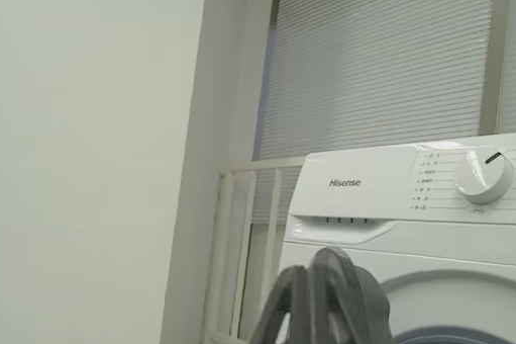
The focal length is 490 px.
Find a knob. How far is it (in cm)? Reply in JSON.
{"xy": [484, 171], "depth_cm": 45.9}
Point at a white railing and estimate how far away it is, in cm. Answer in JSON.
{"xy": [241, 272], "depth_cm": 181.8}
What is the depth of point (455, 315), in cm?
46.9
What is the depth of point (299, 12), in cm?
169.8
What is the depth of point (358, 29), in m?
1.510
